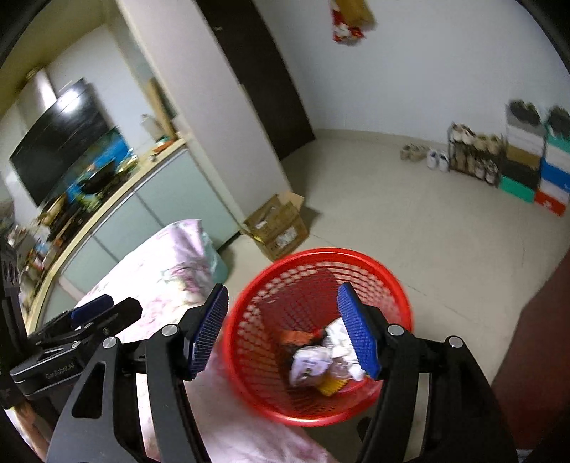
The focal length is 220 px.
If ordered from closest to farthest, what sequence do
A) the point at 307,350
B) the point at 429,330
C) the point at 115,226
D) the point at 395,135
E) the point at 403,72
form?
the point at 307,350 < the point at 429,330 < the point at 115,226 < the point at 403,72 < the point at 395,135

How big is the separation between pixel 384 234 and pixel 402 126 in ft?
3.555

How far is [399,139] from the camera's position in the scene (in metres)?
1.554

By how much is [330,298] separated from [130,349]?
294 millimetres

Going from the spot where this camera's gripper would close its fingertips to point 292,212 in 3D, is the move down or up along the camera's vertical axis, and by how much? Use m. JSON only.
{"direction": "up", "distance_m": 0.146}

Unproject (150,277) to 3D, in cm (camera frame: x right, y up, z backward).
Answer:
(-25.0, -8.1, -35.4)

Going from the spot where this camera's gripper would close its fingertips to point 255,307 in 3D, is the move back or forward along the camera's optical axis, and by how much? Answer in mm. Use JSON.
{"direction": "forward", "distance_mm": 143}

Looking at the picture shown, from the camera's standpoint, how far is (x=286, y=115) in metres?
2.006

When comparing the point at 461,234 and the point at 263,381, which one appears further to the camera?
the point at 461,234

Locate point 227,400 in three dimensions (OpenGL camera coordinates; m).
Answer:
(-0.055, -0.164, -0.166)

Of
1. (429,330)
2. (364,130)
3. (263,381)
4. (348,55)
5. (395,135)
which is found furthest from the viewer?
(364,130)

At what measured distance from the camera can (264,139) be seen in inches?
41.23

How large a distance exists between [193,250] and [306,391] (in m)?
0.344

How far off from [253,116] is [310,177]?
848 mm

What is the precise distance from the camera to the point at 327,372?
0.268m

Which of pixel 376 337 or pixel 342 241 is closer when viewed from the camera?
pixel 376 337

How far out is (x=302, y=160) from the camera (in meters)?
1.997

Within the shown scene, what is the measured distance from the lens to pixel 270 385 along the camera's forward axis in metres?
0.221

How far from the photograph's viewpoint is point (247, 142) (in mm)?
1001

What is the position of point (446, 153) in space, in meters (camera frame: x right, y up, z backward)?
(1.159, 0.571, -1.160)

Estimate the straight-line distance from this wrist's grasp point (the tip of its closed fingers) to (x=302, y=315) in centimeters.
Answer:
22.6

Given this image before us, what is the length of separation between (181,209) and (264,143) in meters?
0.604

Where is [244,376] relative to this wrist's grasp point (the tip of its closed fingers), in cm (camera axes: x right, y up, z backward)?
(-4.2, -11.9, -7.0)

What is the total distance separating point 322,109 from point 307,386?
2.280 meters

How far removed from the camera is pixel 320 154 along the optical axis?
195.8 cm

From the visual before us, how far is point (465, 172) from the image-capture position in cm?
106.3

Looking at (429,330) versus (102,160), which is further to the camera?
(102,160)
